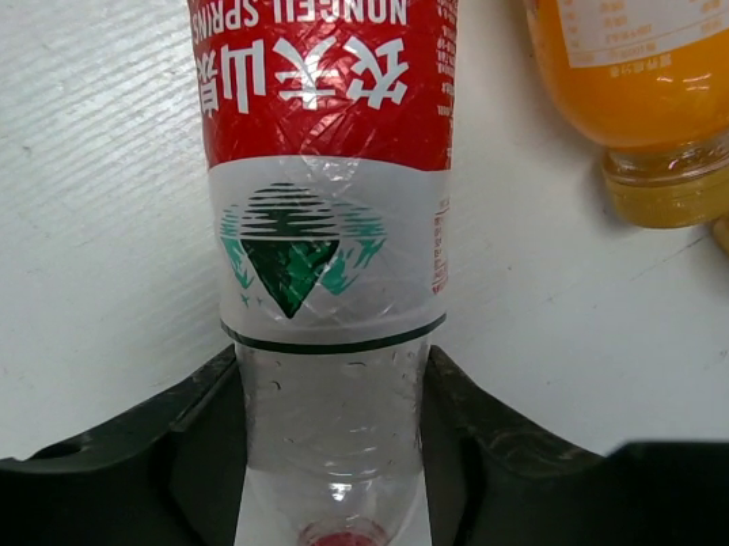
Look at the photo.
Question: How much approach distance remains between the fingertips and the stubby orange bottle located at 655,53?
Answer: 4.1 cm

Question: Operator check: the stubby orange bottle located at 655,53 left or right of TCP?
Answer: Right

